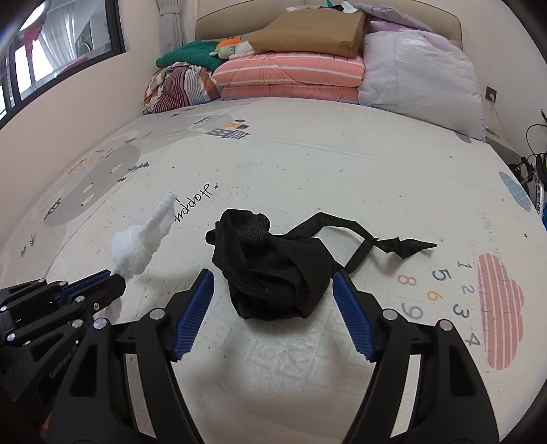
The mat located at x=308, y=163 appears at a camera distance of 0.333m.
The depth of the spot at x=384, y=81 is 0.491m.
The depth of the spot at x=141, y=149 is 0.491m.
Of the spot at x=356, y=303 and the spot at x=94, y=211, the camera is farther from the spot at x=94, y=211.
The estimated depth of the spot at x=195, y=132 from the camera is 0.453m.
